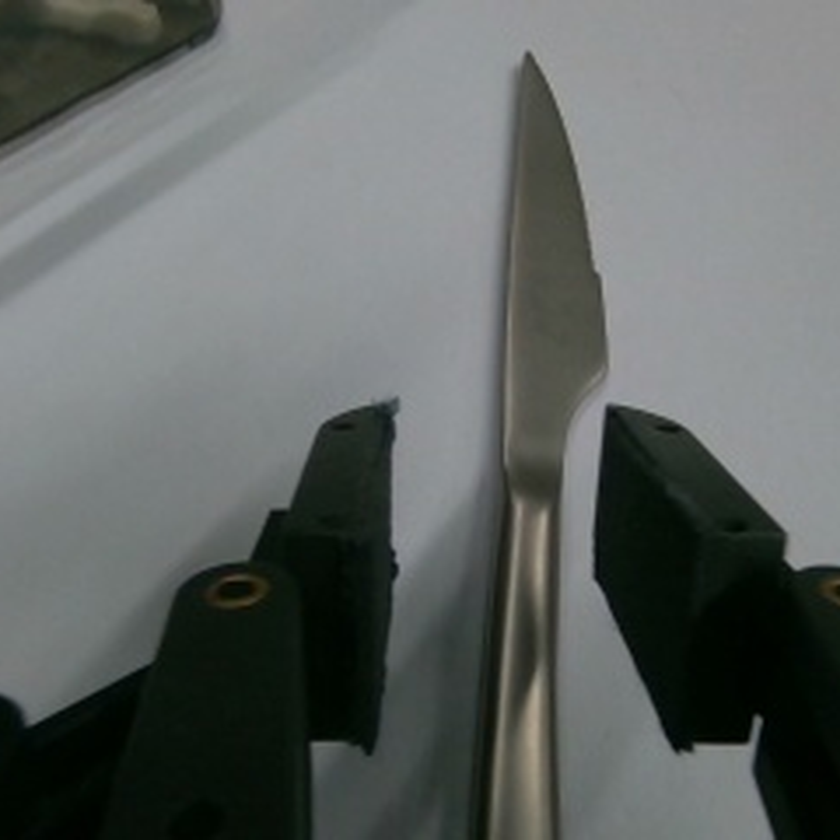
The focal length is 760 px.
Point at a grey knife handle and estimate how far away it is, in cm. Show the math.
Pixel: (526, 701)
Endpoints: (484, 666), (554, 666)
Span in pixels = 554 - 484 = 70 px
Actual span: about 1.1 cm
Distance from the camera = focal length * actual span / span in pixels = 760 * 1.1 / 70 = 11.9 cm
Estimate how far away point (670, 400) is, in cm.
15.0
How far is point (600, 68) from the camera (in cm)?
20.2
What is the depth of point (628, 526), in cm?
8.9
